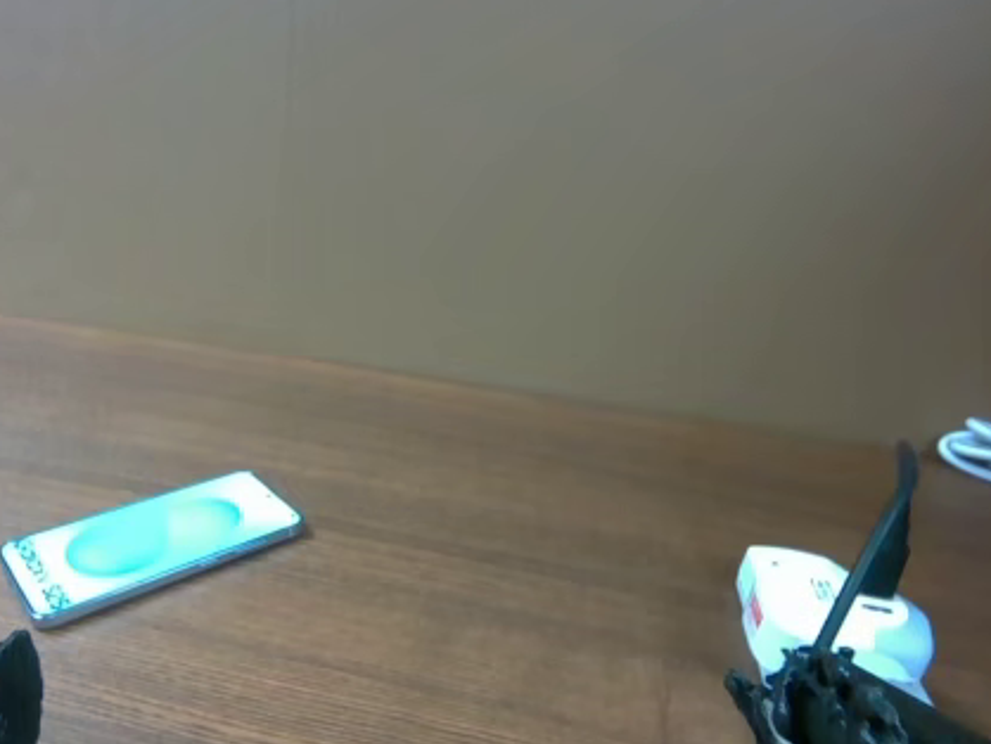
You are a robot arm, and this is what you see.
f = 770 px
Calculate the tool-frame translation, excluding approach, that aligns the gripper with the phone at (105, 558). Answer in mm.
156 to the left, then 161 down
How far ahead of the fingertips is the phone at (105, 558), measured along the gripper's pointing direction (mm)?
245
